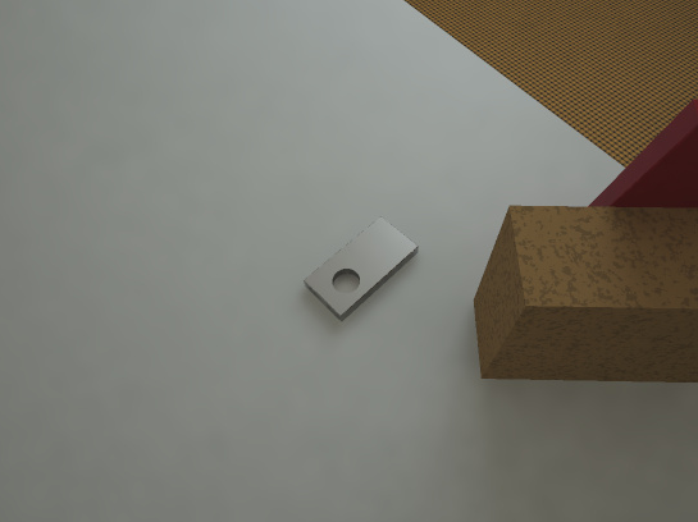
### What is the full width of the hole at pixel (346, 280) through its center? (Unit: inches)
0.7 inches

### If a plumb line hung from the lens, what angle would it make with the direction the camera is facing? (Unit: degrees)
30°

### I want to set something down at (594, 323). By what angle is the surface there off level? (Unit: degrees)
90°

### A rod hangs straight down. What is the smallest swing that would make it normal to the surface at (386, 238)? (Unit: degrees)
0°

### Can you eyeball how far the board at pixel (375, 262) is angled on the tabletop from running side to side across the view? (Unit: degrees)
43°

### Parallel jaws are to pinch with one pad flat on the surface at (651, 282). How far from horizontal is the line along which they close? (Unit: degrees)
90°

